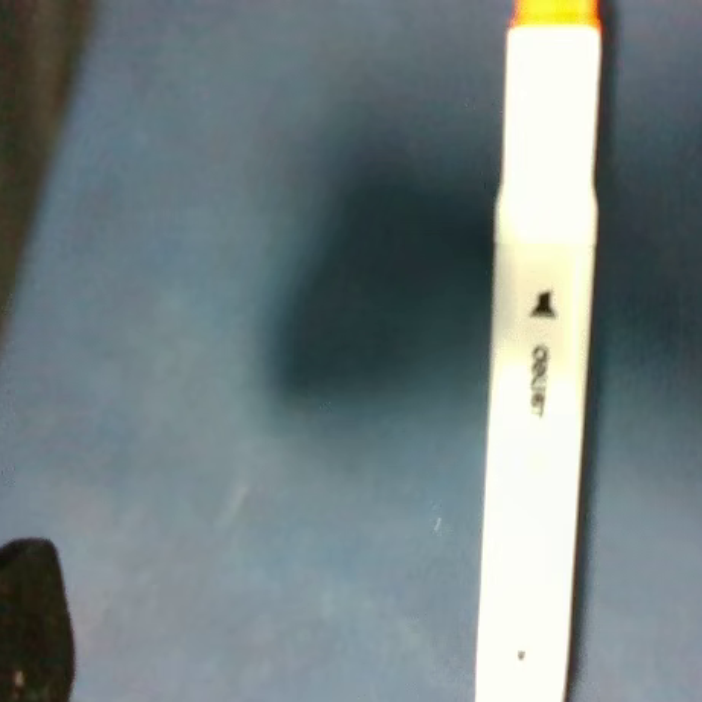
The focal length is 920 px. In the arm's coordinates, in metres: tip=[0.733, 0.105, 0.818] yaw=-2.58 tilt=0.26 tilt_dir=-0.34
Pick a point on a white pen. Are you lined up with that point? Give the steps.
White pen: at (545, 204)
Going straight down, the gripper lands at: (478, 470)
Gap right in the picture ≈ 0.013 m
Gap up in the picture ≈ 0.050 m
Picture right, in the arm's axes = (cos(yaw), sin(yaw)) = (cos(-2.58), sin(-2.58)) = (-0.846, -0.533)
Picture up, in the arm's axes = (-sin(yaw), cos(yaw)) = (0.533, -0.846)
Move = gap right × picture right + gap up × picture up = 0.013 × (-0.846, -0.533) + 0.050 × (0.533, -0.846) = (0.016, -0.049) m
Goal = tip + move = (0.733, 0.105) + (0.016, -0.049) = (0.749, 0.056) m
Length of the move = √(0.016² + (-0.049)²) = 0.052 m
Lined up (within 0.02 m)? 0.052 ≥ 0.02, so no
